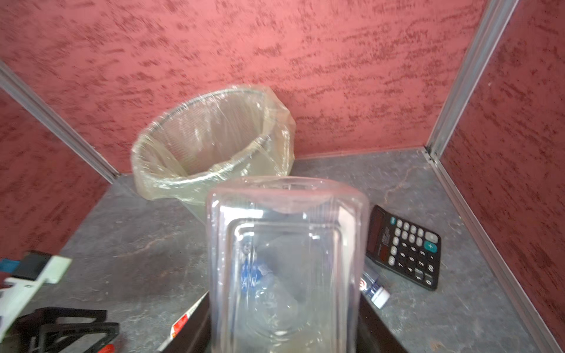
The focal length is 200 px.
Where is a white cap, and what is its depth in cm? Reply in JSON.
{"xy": [381, 296], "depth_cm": 35.2}
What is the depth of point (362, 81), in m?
0.505
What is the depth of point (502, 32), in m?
0.393
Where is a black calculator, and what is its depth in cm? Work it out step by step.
Position in the image: (403, 245)
Edges: (393, 271), (416, 224)
Size in pixels = sqrt((416 - 393)**2 + (271 - 224)**2) = 52 px
Actual size ~ 11.5 cm
Distance from the camera = focal length * actual size / size in pixels = 200 * 11.5 / 52 = 44.2 cm
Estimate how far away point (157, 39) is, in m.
0.466
